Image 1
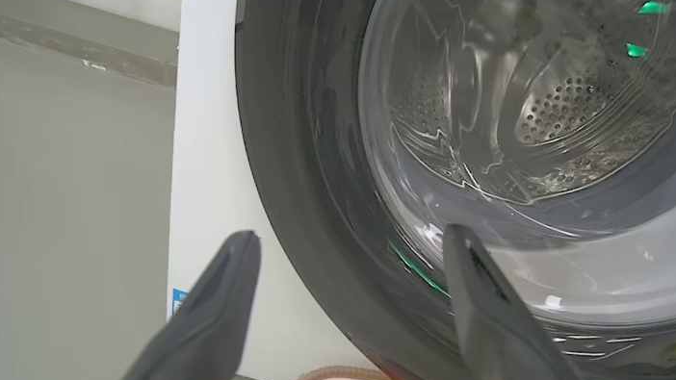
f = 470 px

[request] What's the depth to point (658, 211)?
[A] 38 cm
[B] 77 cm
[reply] A
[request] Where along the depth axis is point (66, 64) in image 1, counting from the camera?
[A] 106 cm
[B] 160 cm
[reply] A
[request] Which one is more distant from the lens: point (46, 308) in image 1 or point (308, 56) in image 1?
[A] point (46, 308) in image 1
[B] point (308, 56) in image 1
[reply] A
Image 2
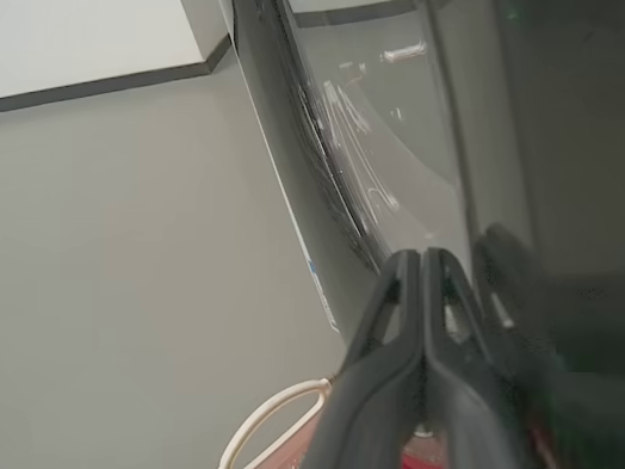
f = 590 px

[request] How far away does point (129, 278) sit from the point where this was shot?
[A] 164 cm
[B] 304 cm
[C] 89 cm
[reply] C
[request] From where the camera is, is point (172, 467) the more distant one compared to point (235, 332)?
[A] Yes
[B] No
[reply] B
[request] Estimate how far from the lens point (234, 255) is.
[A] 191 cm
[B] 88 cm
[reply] B
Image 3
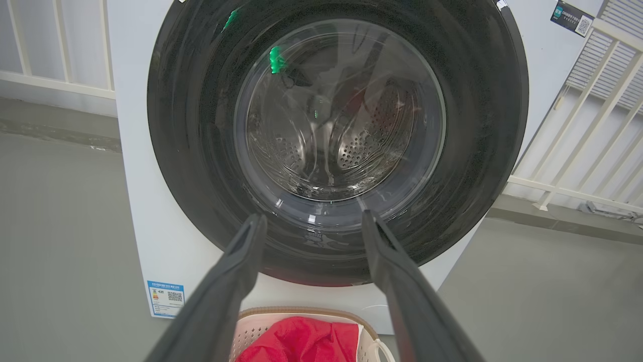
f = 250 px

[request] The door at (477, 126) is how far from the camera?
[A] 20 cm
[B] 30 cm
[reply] B
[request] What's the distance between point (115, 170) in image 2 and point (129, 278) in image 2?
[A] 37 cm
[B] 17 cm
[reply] A
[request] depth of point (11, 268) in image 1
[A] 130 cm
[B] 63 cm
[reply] B
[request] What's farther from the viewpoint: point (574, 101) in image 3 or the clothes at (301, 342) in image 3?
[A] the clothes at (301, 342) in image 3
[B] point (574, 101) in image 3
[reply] B
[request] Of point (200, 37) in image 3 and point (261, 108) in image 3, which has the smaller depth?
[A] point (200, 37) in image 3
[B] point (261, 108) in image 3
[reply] A
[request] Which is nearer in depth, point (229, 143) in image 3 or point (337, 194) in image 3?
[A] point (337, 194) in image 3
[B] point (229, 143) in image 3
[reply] B
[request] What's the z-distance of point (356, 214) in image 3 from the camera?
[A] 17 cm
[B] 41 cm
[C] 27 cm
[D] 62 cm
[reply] B
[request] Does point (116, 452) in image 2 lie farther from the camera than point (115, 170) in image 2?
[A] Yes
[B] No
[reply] B
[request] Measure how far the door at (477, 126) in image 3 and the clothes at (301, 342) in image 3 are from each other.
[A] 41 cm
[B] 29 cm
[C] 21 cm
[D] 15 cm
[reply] A
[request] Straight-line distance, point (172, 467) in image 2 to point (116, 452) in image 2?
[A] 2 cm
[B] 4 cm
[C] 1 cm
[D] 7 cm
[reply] D
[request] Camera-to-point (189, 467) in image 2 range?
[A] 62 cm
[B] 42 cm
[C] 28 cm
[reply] A
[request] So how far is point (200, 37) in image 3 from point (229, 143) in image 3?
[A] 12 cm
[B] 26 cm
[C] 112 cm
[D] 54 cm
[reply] A
